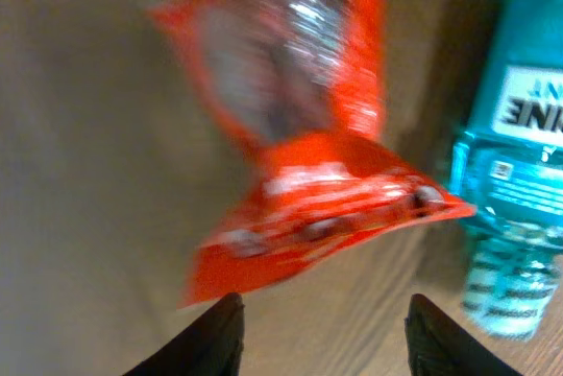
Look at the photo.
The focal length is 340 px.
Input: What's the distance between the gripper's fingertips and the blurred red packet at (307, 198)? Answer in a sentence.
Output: Distance from the claw tips to the blurred red packet at (307, 198) is estimated at 4.2cm.
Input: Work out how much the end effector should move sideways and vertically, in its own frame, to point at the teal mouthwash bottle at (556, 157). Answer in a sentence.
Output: To line the gripper up with the teal mouthwash bottle at (556, 157) in its own frame, it should move 8.3cm to the right and 3.1cm up.
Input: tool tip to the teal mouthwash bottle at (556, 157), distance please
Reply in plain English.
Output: Distance from the fingertips to the teal mouthwash bottle at (556, 157): 9.8cm.
